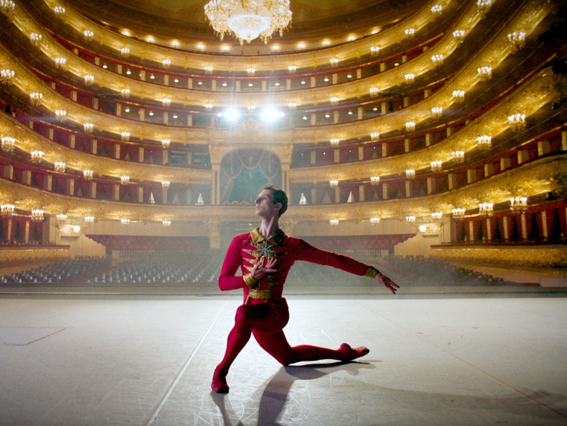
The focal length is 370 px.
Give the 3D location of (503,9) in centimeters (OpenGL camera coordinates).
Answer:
(949, 882, -1687)

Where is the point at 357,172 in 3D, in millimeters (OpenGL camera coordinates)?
(5437, 2994, -28008)

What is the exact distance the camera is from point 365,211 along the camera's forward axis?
26.9m

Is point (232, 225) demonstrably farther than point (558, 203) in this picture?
Yes

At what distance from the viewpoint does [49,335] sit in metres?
3.89

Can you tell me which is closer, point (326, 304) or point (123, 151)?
point (326, 304)

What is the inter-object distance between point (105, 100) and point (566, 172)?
27.6m

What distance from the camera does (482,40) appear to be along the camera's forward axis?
1906 cm

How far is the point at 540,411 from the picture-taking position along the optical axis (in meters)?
2.22

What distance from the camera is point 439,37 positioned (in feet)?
82.9

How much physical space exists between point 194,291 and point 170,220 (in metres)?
19.5

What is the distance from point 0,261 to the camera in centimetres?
1493

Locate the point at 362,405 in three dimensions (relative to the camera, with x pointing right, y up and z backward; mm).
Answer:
(461, -1147, -2246)

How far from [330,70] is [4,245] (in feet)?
88.3

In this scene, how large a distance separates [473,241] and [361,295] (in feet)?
45.8

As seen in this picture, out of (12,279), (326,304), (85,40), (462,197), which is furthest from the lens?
(85,40)

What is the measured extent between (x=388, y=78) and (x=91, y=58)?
74.0 ft

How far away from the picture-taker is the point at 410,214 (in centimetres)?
2485

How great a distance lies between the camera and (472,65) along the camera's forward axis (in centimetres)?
1875

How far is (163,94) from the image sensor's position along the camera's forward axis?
96.6 ft

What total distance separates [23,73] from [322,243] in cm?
2181

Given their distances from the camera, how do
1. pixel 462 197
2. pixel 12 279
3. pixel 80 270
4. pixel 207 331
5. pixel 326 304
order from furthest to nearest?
1. pixel 462 197
2. pixel 80 270
3. pixel 12 279
4. pixel 326 304
5. pixel 207 331

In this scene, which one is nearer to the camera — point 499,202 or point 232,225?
point 499,202
